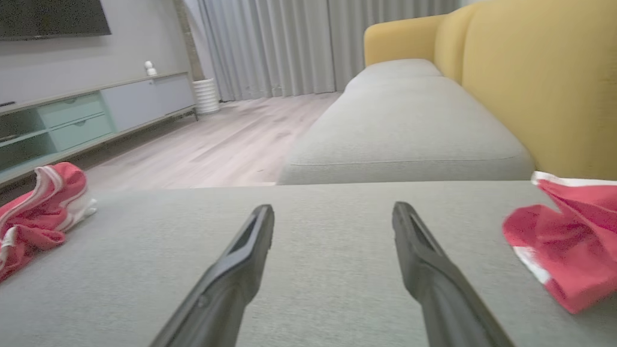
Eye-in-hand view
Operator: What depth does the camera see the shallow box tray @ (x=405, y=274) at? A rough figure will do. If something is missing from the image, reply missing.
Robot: missing
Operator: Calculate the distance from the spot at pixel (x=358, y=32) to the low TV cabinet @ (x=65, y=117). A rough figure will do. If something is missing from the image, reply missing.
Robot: 3.0 meters
